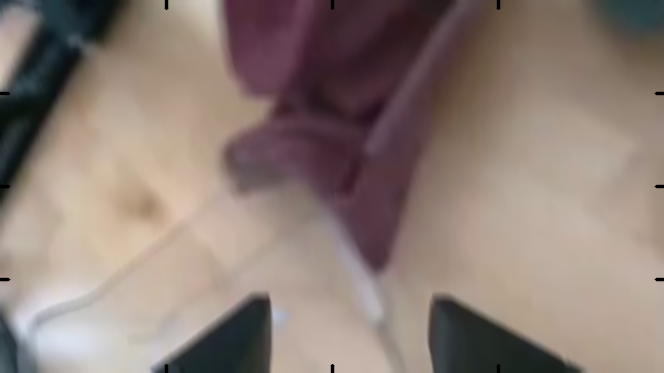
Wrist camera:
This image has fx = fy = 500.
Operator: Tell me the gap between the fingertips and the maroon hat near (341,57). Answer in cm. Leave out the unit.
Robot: 19.9
